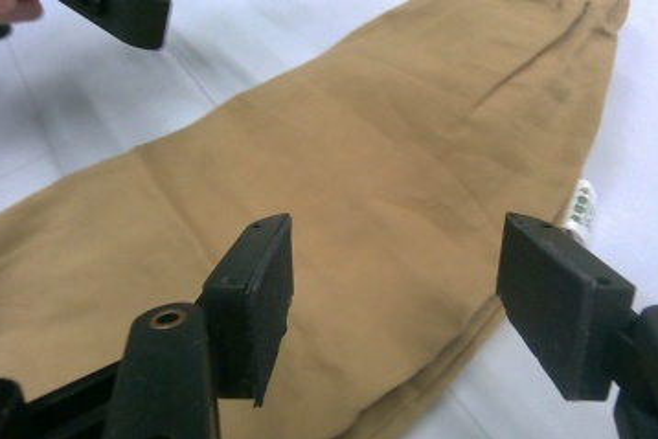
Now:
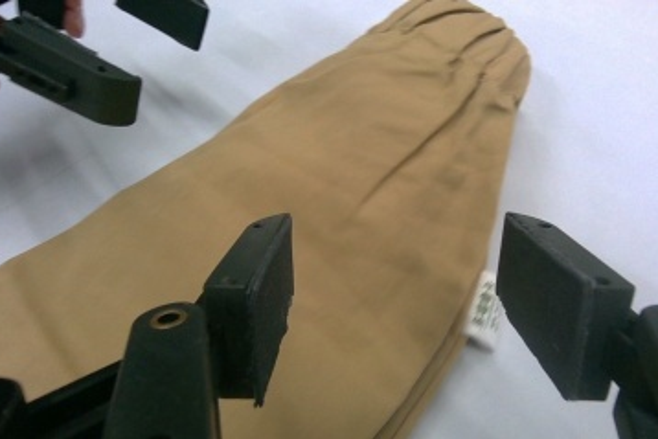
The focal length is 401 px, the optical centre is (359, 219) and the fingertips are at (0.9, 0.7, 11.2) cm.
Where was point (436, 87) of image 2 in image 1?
[544, 12]
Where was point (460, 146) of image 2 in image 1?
[567, 64]
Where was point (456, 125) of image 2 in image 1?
[563, 46]
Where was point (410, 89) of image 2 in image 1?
[520, 13]
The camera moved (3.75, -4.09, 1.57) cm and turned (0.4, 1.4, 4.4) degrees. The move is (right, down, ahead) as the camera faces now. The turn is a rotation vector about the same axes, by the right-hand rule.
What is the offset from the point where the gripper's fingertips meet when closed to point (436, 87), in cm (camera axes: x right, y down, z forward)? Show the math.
Same point in image 1: (544, 12)
Lens distortion: small
With the camera's turn undone = (544, 12) rotated by (-0.4, -1.4, -4.4) degrees = (516, 5)
Shift in y = 5 - 87 = -82 px
Pixels from centre = 5 - 219 = -214 px
Depth = (focal length · move down - pixels from centre · move ahead) / shift = (401 · (-4.09) - (-214) · 1.57) / (-82) = (-1640.09 - (-335.98)) / (-82) = -1304.11 / (-82) = 15.9 cm
Right of the camera = (x - centre x) · depth / focal length = (436 - 359) · 15.9 / 401 = 3.1 cm
Down from the camera = (y - centre y) · depth / focal length = (87 - 219) · 15.9 / 401 = -5.2 cm
From the fingertips = (right, down, depth) - fingertips = (3.1, -5.2, 15.9) - (0.9, 0.7, 11.2) = (2.2, -5.9, 4.7) cm
Is that point where the fingertips would close? no
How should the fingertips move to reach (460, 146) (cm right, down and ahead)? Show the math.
Same point in image 1: (567, 64)
Lens distortion: small
With the camera's turn undone = (567, 64) rotated by (-0.4, -1.4, -4.4) degrees = (542, 54)
Shift in y = 54 - 146 = -92 px
Pixels from centre = 54 - 219 = -165 px
Depth = (focal length · move down - pixels from centre · move ahead) / shift = (401 · (-4.09) - (-165) · 1.57) / (-92) = (-1640.09 - (-259.05)) / (-92) = -1381.04 / (-92) = 15.0 cm
Right of the camera = (x - centre x) · depth / focal length = (460 - 359) · 15.0 / 401 = 3.8 cm
Down from the camera = (y - centre y) · depth / focal length = (146 - 219) · 15.0 / 401 = -2.7 cm
From the fingertips = (right, down, depth) - fingertips = (3.8, -2.7, 15.0) - (0.9, 0.7, 11.2) = (2.9, -3.4, 3.8) cm
Is that point where the fingertips would close? no
